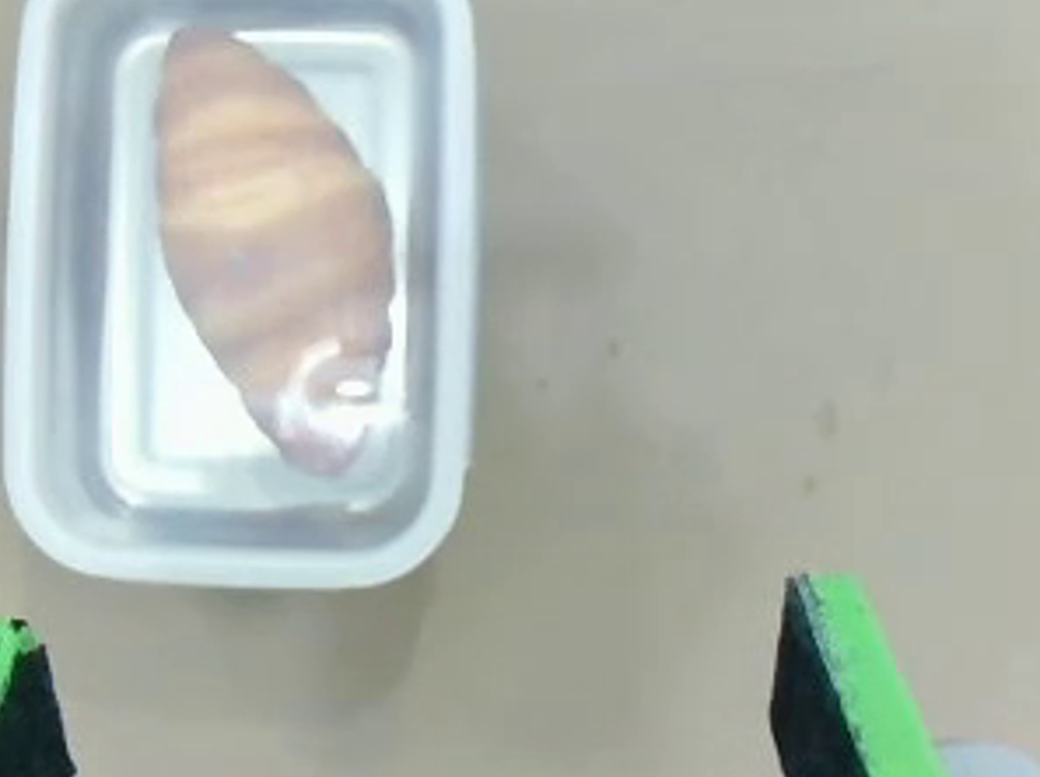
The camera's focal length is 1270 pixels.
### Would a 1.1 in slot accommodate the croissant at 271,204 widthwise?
No

